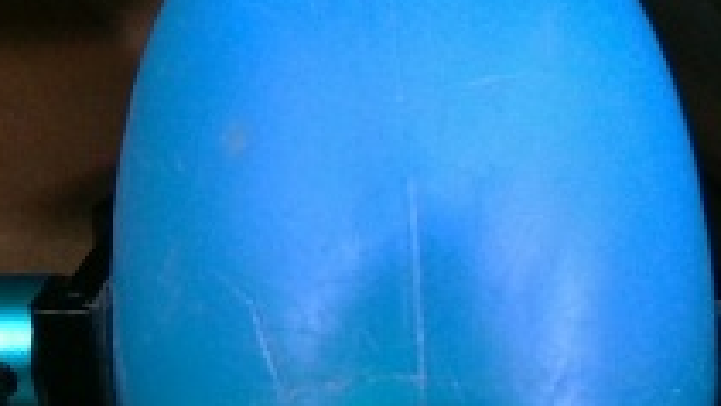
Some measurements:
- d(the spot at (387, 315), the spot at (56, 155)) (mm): 86
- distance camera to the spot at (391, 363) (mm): 67
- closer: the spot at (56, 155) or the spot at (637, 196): spot at (637, 196)
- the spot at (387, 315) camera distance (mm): 68
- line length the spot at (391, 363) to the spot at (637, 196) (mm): 29
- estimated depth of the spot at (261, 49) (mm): 74
